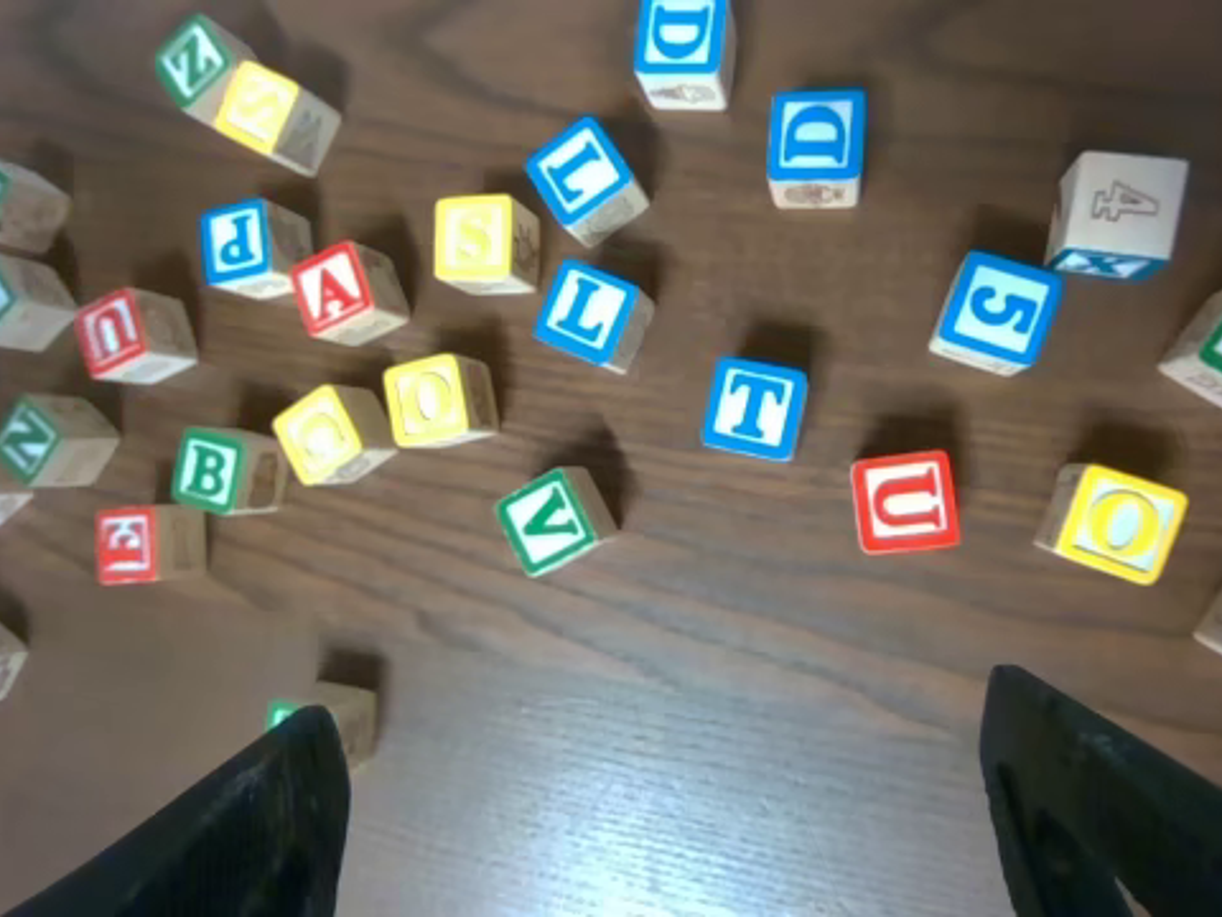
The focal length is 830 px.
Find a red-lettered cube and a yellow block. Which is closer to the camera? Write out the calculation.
Red-lettered cube: pixel (907, 518), depth: about 26.3 cm
Yellow block: pixel (263, 92), depth: about 32.3 cm
Compare the depths: 26.3 < 32.3
Closer: red-lettered cube
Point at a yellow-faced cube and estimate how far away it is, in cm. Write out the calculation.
Location: (1116, 513)
Edges: (1095, 569), (1128, 475)
Span in pixels = sqrt((1128 - 1095)^2 + (569 - 475)^2) = 100 px
Actual span: about 3.0 cm
Distance from the camera = focal length * actual span / span in pixels = 830 * 3.0 / 100 = 24.9 cm
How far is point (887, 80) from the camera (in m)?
0.296
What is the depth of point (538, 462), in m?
0.325
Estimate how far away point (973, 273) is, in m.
0.259
